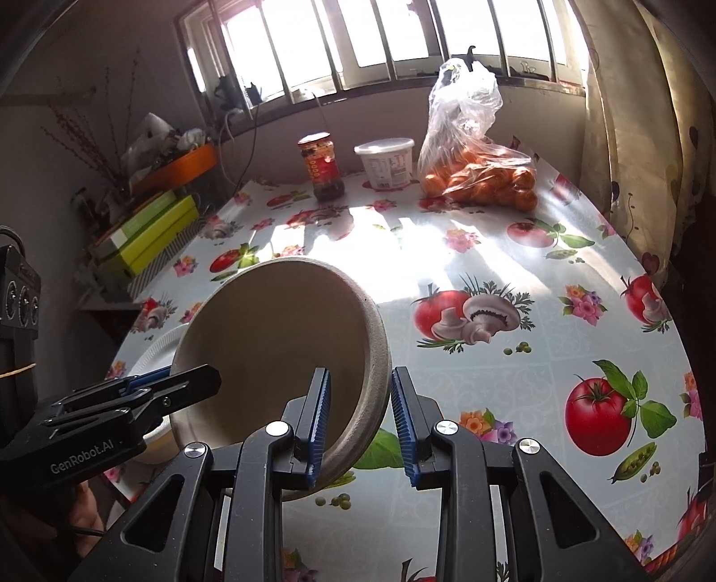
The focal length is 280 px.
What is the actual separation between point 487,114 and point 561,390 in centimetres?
32.5

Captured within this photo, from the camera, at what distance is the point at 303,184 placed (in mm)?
685

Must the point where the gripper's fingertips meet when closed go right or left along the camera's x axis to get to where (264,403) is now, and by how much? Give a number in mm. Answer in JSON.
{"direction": "left", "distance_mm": 62}

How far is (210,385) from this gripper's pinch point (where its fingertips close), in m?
0.085

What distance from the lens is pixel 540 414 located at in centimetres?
15.8

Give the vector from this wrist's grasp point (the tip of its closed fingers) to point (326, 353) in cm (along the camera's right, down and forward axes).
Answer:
(-1.9, -0.7, 3.4)

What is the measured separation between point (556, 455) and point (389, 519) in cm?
12.1

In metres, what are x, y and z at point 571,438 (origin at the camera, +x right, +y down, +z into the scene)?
(0.153, 0.097, 0.135)

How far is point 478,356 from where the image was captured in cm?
21.0

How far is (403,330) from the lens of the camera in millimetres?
251

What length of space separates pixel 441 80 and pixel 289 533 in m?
0.594

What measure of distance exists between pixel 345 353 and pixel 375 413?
0.195 ft

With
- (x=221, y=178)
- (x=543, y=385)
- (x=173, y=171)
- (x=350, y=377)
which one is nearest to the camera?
(x=350, y=377)

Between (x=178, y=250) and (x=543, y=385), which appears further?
(x=178, y=250)

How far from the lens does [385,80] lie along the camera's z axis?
0.515 meters

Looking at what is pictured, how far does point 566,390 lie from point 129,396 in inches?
10.96

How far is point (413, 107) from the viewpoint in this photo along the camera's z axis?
20.86 inches

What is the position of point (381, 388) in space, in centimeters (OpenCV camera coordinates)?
(0.9, 3.2, 10.2)

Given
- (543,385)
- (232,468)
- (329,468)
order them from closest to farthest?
(232,468), (329,468), (543,385)

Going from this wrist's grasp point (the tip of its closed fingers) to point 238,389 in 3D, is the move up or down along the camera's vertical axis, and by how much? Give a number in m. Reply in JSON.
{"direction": "down", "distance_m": 0.020}

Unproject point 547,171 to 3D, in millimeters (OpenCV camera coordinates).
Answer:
(356, -249, 381)

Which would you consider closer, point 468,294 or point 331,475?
point 331,475

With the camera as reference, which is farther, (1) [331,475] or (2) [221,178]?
(2) [221,178]

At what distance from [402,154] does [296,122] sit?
1.161 ft

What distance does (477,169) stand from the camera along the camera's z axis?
0.363 meters

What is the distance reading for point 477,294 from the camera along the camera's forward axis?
0.259 meters

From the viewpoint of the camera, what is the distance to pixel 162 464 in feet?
0.616
